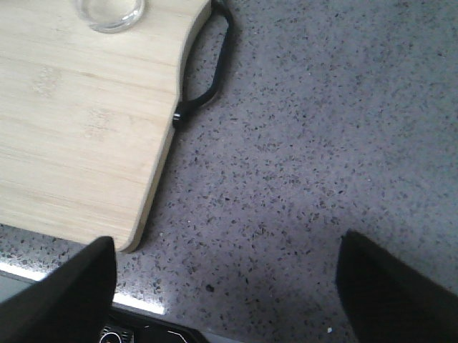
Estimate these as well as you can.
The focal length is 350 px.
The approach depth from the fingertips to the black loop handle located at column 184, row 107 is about 0.12 meters.
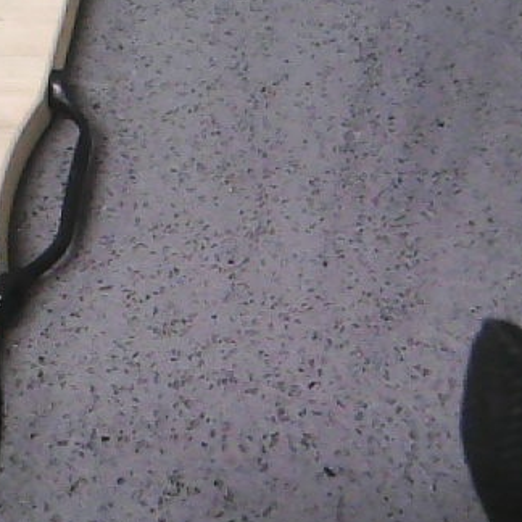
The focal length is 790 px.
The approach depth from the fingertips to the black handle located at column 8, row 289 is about 0.15 meters.
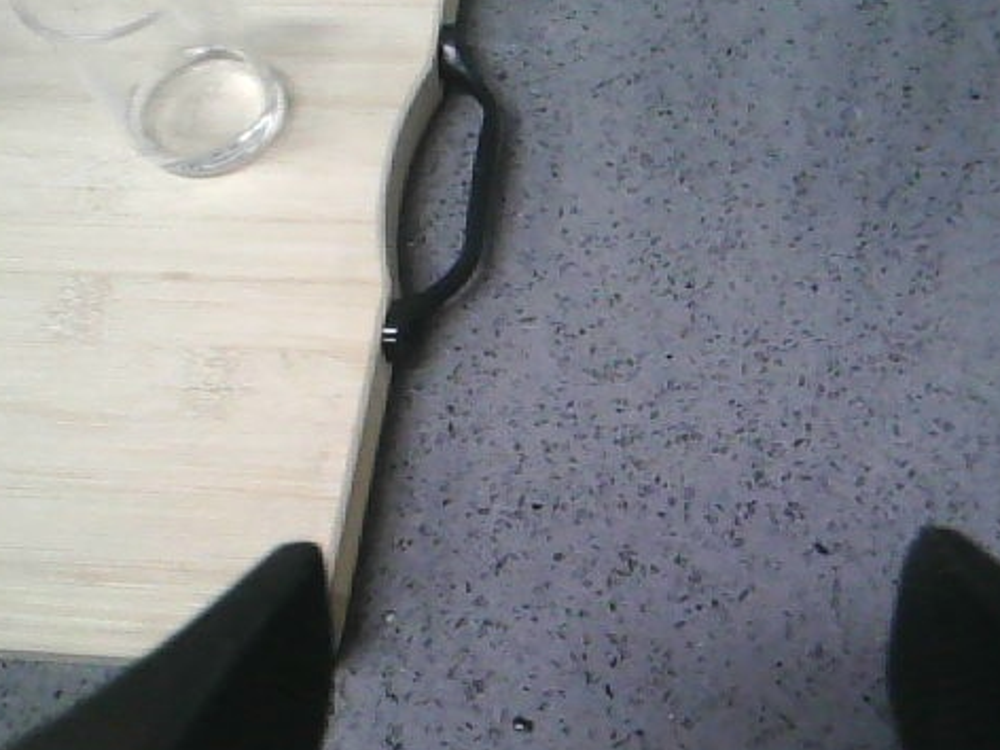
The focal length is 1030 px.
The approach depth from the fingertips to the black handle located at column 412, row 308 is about 0.17 meters.
